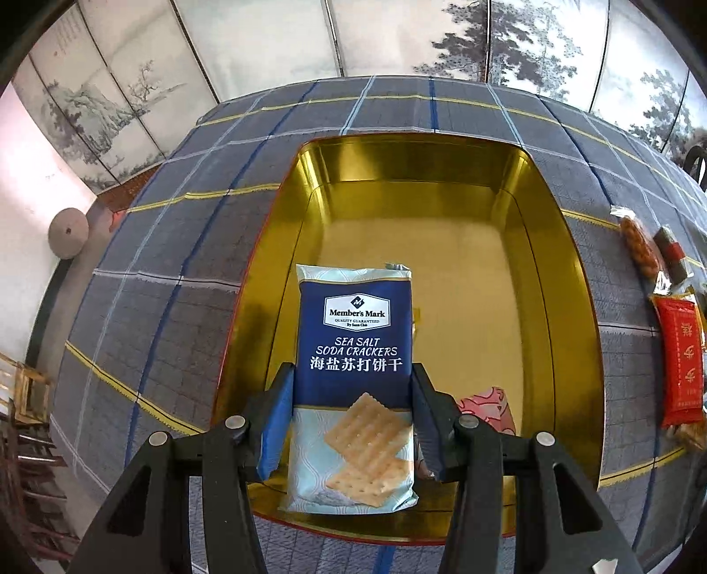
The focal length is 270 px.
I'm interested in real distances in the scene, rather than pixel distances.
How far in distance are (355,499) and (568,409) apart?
118 mm

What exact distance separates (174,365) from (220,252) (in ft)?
0.33

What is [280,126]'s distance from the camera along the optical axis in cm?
30.5

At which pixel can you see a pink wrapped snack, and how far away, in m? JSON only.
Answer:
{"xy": [488, 409], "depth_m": 0.108}

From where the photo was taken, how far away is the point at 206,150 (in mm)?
319

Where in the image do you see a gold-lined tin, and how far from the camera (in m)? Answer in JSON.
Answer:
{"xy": [442, 177], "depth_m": 0.200}

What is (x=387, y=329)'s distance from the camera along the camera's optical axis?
11.7 cm

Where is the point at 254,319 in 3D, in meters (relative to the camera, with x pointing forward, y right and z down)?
(0.139, -0.052, 0.010)

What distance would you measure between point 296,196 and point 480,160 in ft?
0.47

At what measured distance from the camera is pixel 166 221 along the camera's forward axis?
252 mm

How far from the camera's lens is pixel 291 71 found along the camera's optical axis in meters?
0.69

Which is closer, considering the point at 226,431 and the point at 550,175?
the point at 226,431

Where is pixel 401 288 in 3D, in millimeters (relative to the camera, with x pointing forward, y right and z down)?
(125, 23, -5)

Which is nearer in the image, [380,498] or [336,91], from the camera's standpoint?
[380,498]

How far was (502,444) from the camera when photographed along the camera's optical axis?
0.205 feet

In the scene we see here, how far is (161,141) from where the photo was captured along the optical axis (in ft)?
3.05

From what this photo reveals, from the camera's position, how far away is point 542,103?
0.944 feet

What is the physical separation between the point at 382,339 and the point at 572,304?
10.9 cm

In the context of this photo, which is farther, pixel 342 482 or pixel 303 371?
pixel 303 371
